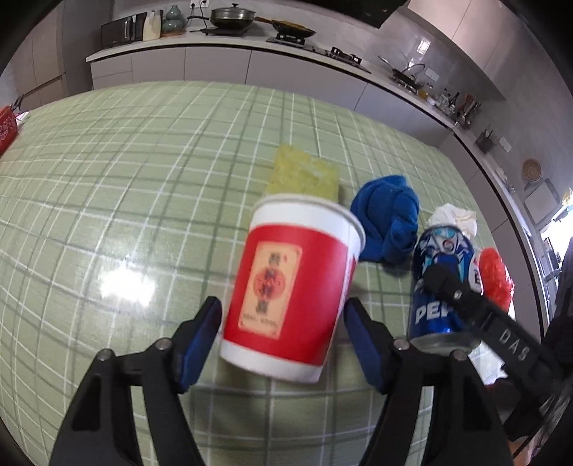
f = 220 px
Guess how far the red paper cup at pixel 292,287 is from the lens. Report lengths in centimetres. About 8.6 centimetres
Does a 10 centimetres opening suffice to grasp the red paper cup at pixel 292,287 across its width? Yes
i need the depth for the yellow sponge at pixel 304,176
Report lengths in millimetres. About 171 millimetres
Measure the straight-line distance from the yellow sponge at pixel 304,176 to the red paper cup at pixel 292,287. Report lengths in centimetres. About 11.3 centimetres
